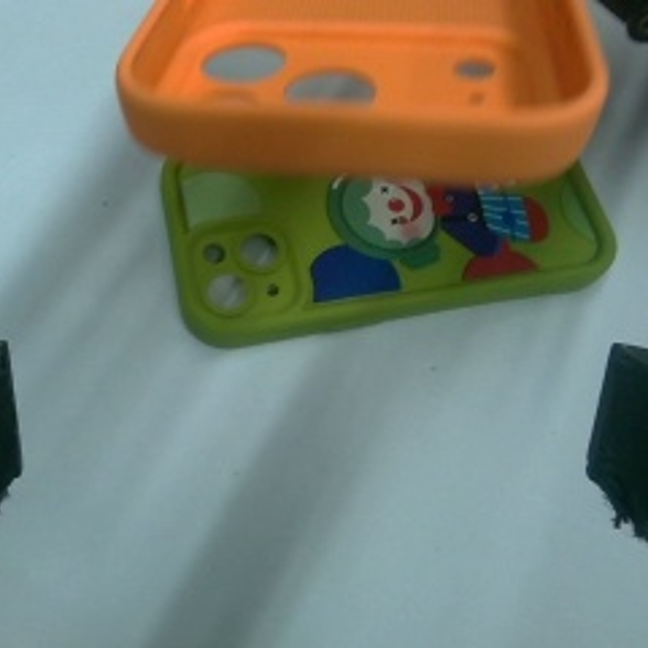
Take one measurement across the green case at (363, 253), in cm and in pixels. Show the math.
Actual span ≈ 14.9 cm
Endpoints: (174, 253), (614, 253)
Apparent span = 614 - 174 = 440 px
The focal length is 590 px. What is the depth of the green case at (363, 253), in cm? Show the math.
Depth = focal length × actual span / apparent span = 590 × 14.9 / 440 = 20.0 cm
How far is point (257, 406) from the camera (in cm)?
18.3
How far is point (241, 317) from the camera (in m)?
0.181
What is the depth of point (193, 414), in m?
0.181
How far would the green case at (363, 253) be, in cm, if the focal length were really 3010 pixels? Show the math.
Depth = focal length × actual span / apparent span = 3010 × 14.9 / 440 = 101.9 cm
